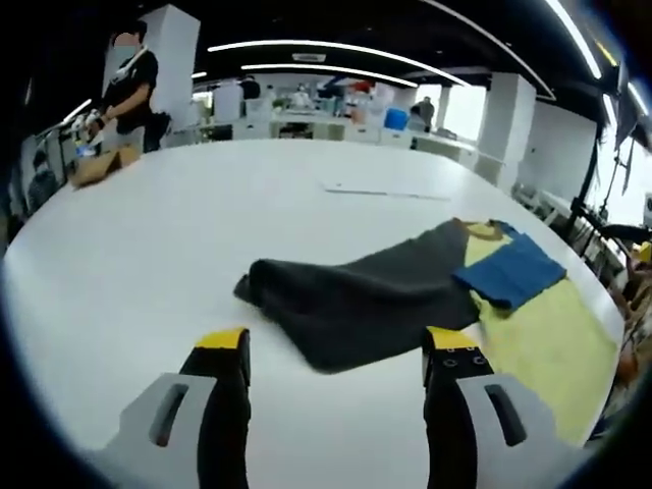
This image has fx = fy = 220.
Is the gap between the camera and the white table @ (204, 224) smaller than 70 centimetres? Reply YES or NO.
YES
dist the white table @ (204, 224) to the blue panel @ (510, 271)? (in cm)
47.1
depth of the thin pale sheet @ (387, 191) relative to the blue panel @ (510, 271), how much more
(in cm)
18.9
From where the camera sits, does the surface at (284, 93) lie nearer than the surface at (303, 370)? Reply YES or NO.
NO
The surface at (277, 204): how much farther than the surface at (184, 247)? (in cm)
11.0
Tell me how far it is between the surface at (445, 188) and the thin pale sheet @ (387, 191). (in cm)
21.1
